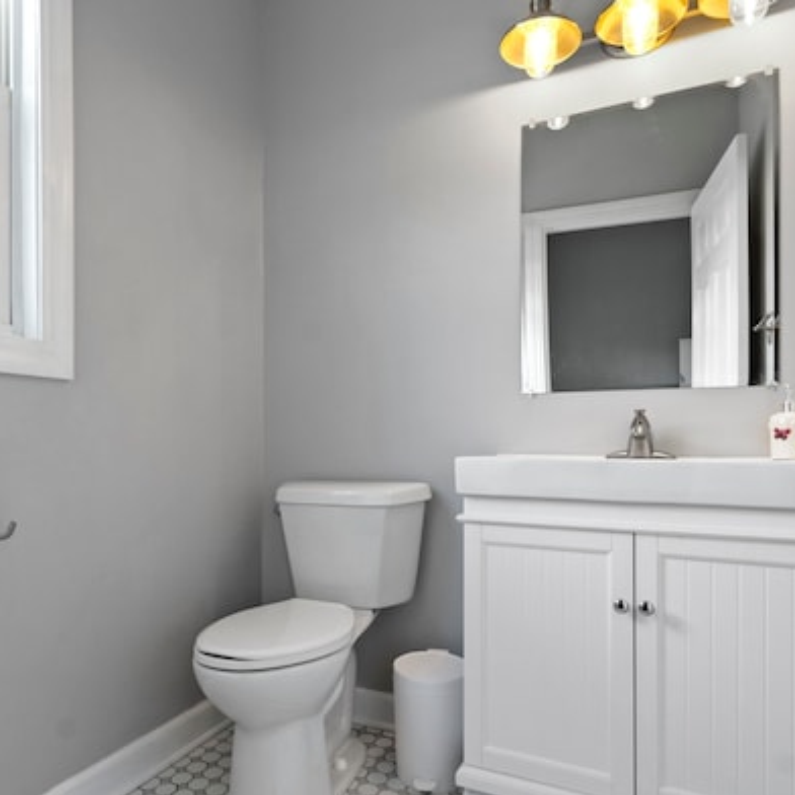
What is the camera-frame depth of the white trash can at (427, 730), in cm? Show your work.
Opposite edges: (427, 648), (427, 792)
True size across the line of sight ≈ 36.2 cm
Size in the image = 792 − 648 = 144 px
Focal length ≈ 630 px
Depth = focal length × true size / size in the image = 630 × 36.2 / 144 = 158.4 cm
